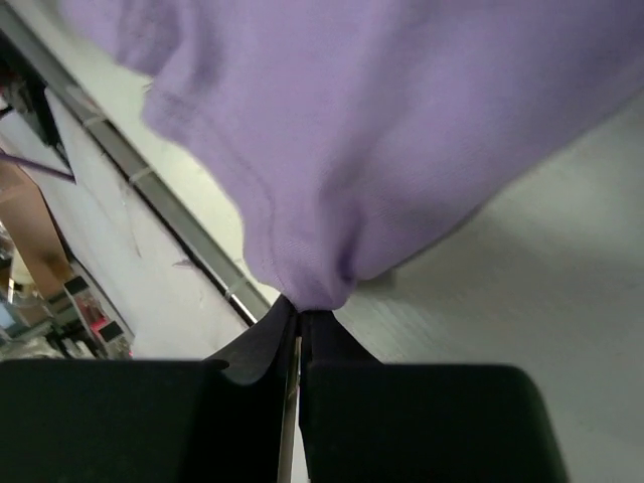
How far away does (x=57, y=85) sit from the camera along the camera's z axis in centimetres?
25.8

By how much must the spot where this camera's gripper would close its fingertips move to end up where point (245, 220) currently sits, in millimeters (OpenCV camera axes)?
(-23, -27, 0)

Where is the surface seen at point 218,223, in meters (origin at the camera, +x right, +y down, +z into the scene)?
(-0.049, -0.011, 0.187)

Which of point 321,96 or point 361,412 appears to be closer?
point 361,412

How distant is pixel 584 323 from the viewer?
0.277ft

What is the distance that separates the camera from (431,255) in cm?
10.4

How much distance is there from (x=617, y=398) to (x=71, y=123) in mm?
316

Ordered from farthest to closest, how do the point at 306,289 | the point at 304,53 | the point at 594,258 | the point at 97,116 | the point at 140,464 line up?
the point at 97,116 → the point at 306,289 → the point at 304,53 → the point at 594,258 → the point at 140,464

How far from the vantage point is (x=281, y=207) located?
5.20 inches

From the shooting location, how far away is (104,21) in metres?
0.13

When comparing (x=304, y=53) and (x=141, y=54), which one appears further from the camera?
(x=141, y=54)

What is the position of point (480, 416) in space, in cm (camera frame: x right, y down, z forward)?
(1.2, 1.3, 3.1)

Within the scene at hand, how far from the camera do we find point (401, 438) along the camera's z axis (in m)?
0.03

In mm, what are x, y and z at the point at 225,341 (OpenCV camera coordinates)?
(-65, 63, 263)

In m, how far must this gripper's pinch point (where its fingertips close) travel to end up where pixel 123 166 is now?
0.16

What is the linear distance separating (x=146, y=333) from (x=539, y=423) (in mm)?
545

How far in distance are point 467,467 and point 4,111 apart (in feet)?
1.62

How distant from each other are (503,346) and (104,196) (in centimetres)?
29.3

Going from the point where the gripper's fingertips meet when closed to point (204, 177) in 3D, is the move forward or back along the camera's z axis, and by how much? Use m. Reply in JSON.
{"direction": "forward", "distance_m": 0.024}

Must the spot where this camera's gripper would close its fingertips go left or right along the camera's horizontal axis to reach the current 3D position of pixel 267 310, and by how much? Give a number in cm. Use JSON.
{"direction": "left", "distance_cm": 2.2}

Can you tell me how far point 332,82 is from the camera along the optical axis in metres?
0.10

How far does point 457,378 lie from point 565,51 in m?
0.06

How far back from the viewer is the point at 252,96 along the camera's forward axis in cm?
11.7

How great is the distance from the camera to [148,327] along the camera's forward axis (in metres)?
0.47

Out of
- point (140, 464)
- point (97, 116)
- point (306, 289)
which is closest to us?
point (140, 464)

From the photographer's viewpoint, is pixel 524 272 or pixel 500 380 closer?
pixel 500 380
